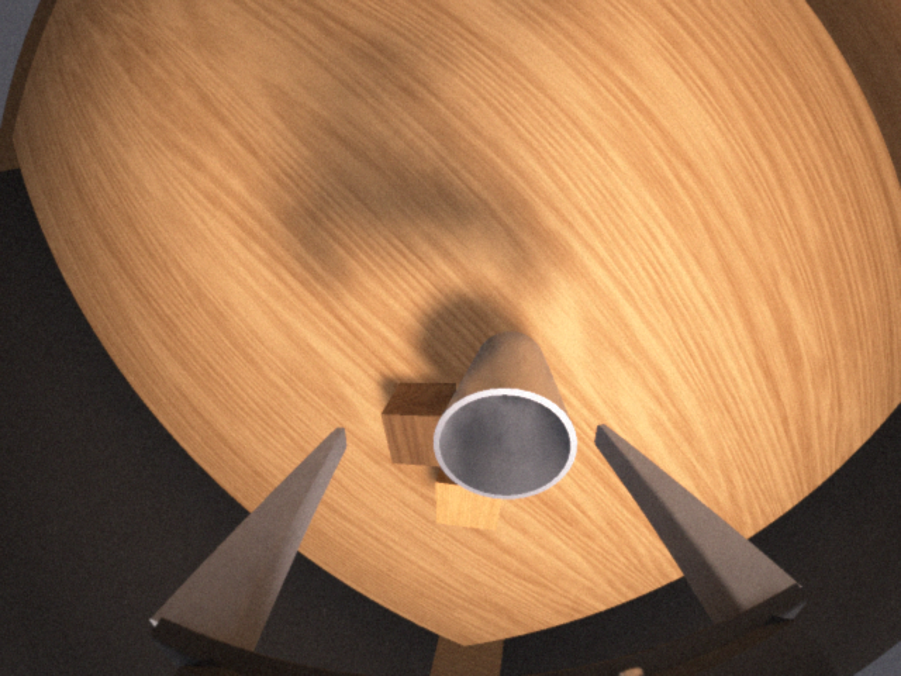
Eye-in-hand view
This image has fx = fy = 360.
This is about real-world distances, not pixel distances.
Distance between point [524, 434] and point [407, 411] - 78 mm
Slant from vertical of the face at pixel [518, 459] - 7 degrees
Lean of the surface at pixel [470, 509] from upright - 90 degrees
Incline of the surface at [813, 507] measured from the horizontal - 90 degrees
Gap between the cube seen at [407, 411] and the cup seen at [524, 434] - 14 mm
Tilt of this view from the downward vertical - 25 degrees
